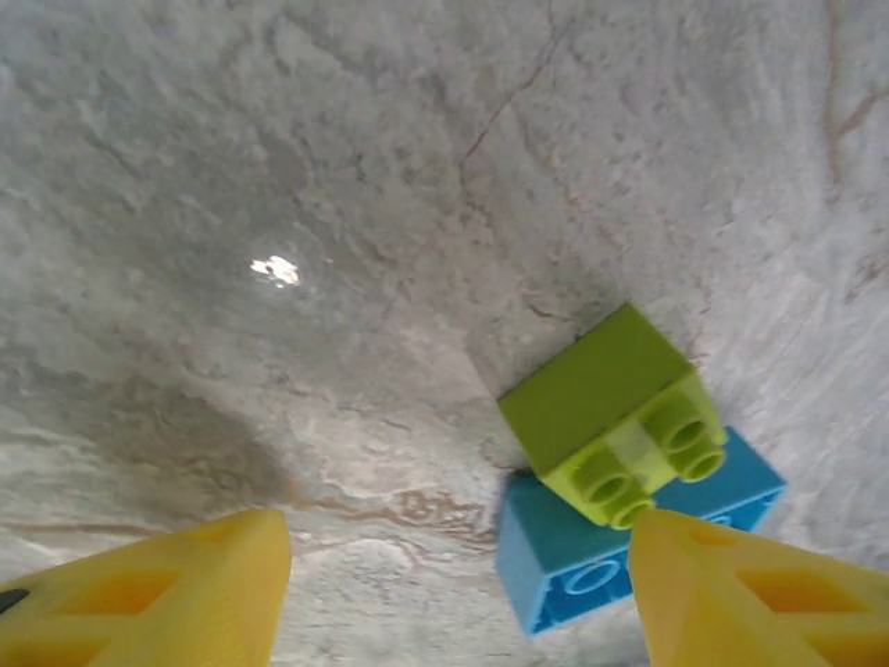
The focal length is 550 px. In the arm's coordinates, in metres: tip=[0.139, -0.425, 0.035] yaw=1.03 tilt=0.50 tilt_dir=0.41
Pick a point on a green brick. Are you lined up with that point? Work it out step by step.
Green brick: pixel (604, 403)
Going straight down, the gripper lands at: (418, 454)
Gap right in the picture ~ 0.030 m
Gap up in the picture ~ 0.016 m
Picture right, in the arm's axes = (cos(yaw), sin(yaw)) = (cos(1.03), sin(1.03)) = (0.515, 0.857)
Picture up, in the arm's axes = (-sin(yaw), cos(yaw)) = (-0.857, 0.515)
Move = gap right * picture right + gap up * picture up = 0.030 * (0.515, 0.857) + 0.016 * (-0.857, 0.515) = (0.002, 0.034) m
New position = tip + move = (0.139, -0.425) + (0.002, 0.034) = (0.141, -0.391) m
Length of the move = sqrt(0.002**2 + 0.034**2) = 0.034 m
Lined up (within 0.02 m)? 0.034 >= 0.02, so no
